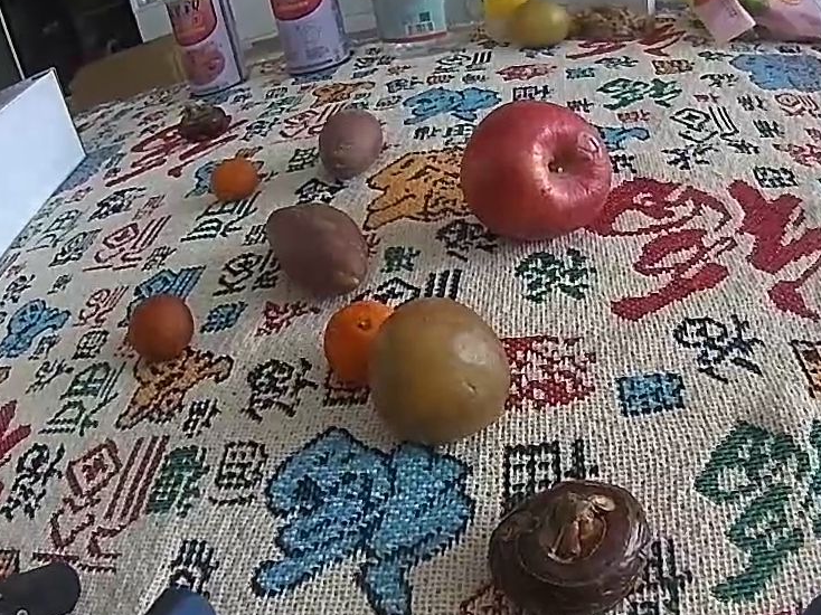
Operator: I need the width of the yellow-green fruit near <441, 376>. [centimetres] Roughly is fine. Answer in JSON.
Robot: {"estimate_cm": 5}
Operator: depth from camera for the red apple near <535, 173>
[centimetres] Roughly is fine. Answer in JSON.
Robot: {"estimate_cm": 29}
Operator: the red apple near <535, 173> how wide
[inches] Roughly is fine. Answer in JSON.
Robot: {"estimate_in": 3}
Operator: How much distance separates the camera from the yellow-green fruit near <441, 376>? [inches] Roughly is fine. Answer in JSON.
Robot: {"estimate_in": 9}
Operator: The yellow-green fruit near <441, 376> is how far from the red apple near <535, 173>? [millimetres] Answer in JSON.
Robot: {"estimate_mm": 120}
